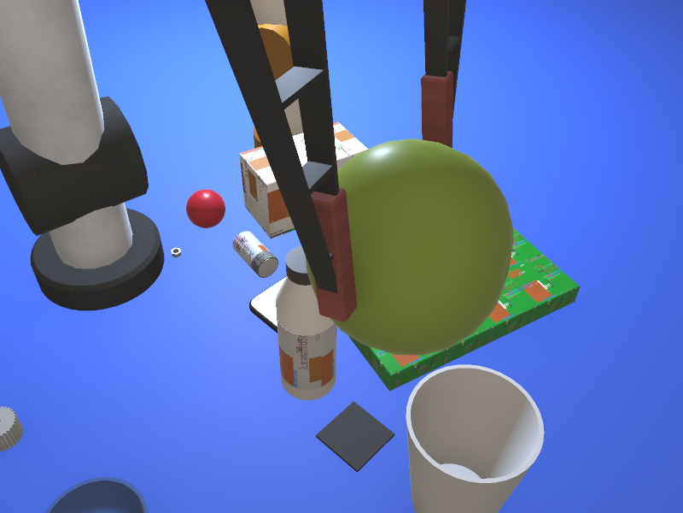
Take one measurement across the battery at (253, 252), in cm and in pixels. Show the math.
Real size ≈ 5.5 cm
Edge pixels: (237, 236), (273, 272)
Apparent size = √((273 − 237)² + (272 − 236)²) = 51 px
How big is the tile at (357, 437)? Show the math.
Real size ≈ 4.6 cm
Edge pixels: (336, 417), (374, 454)
Apparent size = √((374 − 336)² + (454 − 417)²) = 53 px
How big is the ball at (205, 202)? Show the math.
Real size ≈ 4.2 cm
Edge pixels: (205, 189), (205, 227)
Apparent size = 227 − 189 = 38 px
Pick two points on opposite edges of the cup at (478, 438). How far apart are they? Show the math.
Real size ≈ 8.9 cm
Edge pixels: (407, 438), (543, 438)
Apparent size = 543 − 407 = 136 px
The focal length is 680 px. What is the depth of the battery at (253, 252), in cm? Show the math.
Depth = focal length × real size / apparent size = 680 × 5.5 / 51 = 73.3 cm
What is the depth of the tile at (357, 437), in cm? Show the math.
Depth = focal length × real size / apparent size = 680 × 4.6 / 53 = 59.0 cm
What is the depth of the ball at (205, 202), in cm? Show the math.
Depth = focal length × real size / apparent size = 680 × 4.2 / 38 = 75.2 cm
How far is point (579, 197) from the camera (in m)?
0.812
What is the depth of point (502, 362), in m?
0.632
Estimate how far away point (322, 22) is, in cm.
13.7
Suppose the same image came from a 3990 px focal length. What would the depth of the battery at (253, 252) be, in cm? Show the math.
Depth = focal length × real size / apparent size = 3990 × 5.5 / 51 = 430.3 cm
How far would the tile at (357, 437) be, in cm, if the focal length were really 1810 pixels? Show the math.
Depth = focal length × real size / apparent size = 1810 × 4.6 / 53 = 157.1 cm
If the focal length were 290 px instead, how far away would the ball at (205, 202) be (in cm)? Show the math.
Depth = focal length × real size / apparent size = 290 × 4.2 / 38 = 32.1 cm
